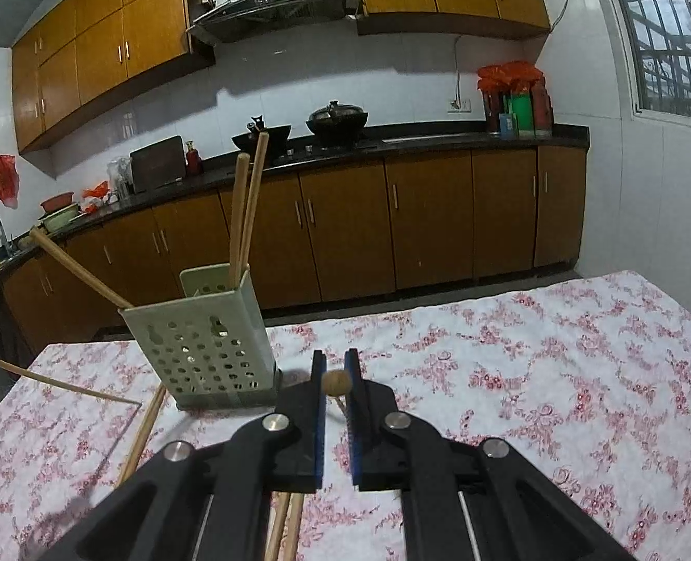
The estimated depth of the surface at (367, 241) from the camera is 4.9 feet.
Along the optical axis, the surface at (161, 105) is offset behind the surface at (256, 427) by 5.0 feet.
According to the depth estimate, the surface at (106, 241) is 4.6 feet from the camera.
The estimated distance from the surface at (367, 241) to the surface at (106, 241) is 4.7 feet.
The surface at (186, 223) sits 4.6 feet from the camera.
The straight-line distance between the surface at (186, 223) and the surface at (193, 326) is 4.4 feet.
